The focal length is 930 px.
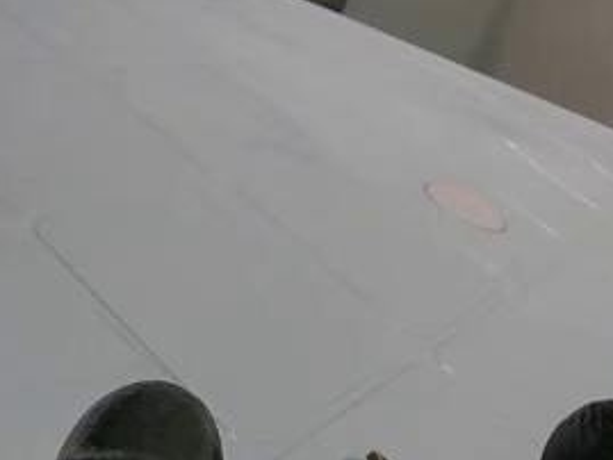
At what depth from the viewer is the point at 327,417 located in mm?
266

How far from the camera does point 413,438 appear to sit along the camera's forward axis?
0.275 m

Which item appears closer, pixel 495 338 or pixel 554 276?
pixel 495 338

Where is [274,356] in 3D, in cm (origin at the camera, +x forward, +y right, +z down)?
(28.5, -0.9, 3.9)

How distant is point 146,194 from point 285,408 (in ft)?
0.411

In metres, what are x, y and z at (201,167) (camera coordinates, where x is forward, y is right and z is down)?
(0.401, -0.044, -0.026)

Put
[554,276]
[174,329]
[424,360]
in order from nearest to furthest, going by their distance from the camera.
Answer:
[174,329]
[424,360]
[554,276]

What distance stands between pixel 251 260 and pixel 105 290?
72mm

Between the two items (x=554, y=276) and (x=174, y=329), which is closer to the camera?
(x=174, y=329)

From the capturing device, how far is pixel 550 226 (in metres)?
0.545

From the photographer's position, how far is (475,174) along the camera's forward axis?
0.576 meters

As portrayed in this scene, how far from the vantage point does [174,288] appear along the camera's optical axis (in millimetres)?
299

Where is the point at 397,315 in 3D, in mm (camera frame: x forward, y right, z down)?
(351, 35, 32)

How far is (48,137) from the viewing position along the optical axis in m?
0.366

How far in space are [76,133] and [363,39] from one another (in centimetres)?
45.5

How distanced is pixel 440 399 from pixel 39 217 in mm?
145

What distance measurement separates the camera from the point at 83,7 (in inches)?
21.35

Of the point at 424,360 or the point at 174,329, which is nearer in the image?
the point at 174,329

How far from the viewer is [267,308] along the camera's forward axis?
12.35 inches

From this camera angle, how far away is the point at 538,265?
47.3 centimetres

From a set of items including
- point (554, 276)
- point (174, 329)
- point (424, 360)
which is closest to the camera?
point (174, 329)

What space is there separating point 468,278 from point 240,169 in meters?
0.113

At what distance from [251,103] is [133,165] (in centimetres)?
15.2
